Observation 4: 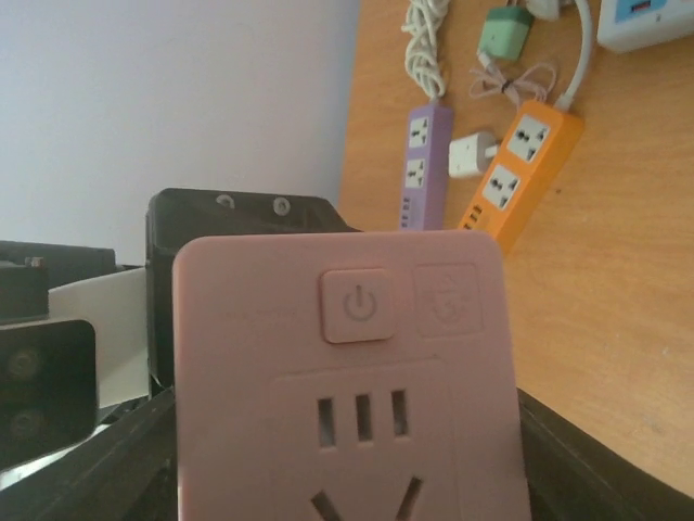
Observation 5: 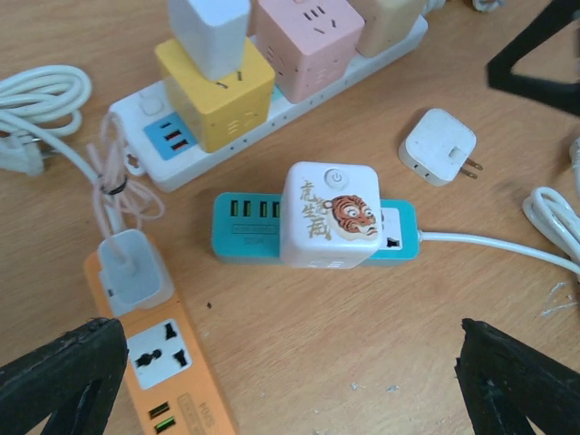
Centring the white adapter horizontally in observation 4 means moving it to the left.
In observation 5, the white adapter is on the right.
